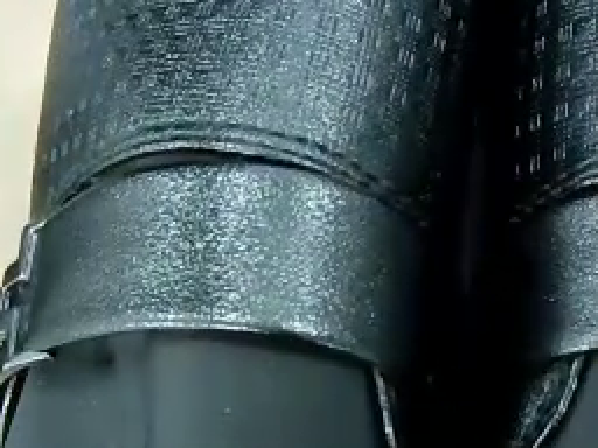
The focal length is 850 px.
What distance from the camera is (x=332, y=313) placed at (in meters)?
0.110

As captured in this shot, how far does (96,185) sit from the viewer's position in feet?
0.399

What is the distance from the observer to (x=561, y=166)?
0.117 m

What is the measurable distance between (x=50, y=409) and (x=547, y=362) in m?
0.069

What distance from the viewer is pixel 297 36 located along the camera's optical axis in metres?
0.122

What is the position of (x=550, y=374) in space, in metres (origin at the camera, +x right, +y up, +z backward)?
(0.033, -0.019, -0.106)

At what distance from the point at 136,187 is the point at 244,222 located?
17 millimetres

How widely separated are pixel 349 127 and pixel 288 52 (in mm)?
14

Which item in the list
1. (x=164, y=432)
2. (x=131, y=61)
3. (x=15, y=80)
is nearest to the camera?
(x=164, y=432)

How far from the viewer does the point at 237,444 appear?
104 mm

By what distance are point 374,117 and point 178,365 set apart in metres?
0.045

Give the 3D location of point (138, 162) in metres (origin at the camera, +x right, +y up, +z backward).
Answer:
(-0.023, 0.009, -0.120)

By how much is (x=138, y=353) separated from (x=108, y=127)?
3.5 cm

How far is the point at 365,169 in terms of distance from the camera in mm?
119

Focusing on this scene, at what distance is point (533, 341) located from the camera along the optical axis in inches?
4.33

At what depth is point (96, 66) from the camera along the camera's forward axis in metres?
0.128

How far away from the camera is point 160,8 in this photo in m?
0.126

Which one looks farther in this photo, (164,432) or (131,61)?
(131,61)

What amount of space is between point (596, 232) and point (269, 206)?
44 millimetres

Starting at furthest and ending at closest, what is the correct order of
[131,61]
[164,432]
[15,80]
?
[15,80]
[131,61]
[164,432]

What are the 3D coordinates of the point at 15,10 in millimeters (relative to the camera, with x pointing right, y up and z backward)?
(-122, 93, -342)

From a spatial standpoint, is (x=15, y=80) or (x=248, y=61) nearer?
(x=248, y=61)

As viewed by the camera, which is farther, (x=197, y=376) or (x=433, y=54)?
(x=433, y=54)
